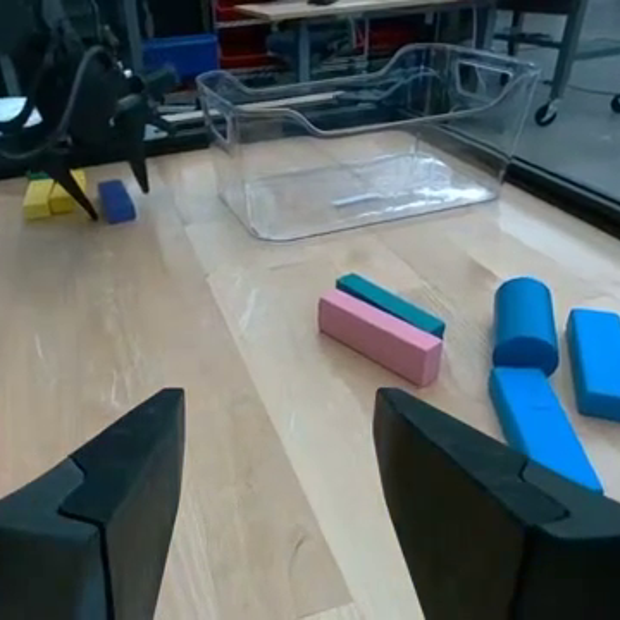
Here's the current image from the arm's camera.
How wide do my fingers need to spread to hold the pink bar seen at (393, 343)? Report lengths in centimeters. About 2.6cm across.
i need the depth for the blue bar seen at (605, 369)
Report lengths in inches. It's about 10.7in away.
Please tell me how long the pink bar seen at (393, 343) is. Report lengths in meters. It's about 0.076m long.
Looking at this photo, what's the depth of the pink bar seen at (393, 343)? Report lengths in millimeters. About 297mm from the camera.
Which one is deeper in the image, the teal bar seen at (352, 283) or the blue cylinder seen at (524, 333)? The teal bar is the farther one.
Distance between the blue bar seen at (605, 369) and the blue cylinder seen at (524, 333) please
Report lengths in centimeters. I get 4.1cm.
